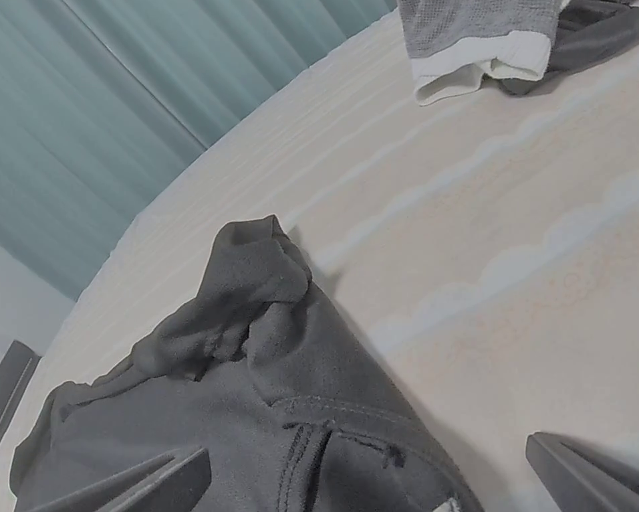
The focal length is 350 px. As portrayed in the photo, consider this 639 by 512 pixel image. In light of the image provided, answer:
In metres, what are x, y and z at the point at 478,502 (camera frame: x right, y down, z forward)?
(0.040, 0.064, 0.072)

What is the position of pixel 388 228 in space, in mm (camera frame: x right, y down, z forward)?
(36, -14, 178)

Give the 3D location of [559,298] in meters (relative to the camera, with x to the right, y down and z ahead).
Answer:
(0.075, 0.013, 0.094)

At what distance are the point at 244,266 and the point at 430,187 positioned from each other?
104 millimetres

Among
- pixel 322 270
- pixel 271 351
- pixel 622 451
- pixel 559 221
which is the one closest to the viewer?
pixel 622 451

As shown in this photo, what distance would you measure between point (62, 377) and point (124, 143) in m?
1.375

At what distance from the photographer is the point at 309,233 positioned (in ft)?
0.761

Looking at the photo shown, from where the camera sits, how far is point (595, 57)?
0.503 ft

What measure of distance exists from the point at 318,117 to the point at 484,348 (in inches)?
16.17

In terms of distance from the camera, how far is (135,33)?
4.081 feet

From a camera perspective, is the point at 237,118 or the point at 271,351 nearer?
the point at 271,351

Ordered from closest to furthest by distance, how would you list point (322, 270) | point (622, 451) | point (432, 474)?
point (622, 451)
point (432, 474)
point (322, 270)

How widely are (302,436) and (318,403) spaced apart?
0.014m

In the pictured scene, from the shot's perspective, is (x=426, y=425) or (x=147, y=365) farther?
(x=147, y=365)

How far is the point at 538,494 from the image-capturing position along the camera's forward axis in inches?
2.47

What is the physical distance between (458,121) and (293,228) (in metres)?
0.135

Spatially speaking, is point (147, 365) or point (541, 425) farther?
point (147, 365)

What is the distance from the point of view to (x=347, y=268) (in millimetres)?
178

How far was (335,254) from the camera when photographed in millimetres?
194

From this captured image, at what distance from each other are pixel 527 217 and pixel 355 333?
0.280 ft

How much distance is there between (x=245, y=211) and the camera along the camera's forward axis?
36.3 cm

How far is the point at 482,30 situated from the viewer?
0.631 ft

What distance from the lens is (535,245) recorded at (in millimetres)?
112
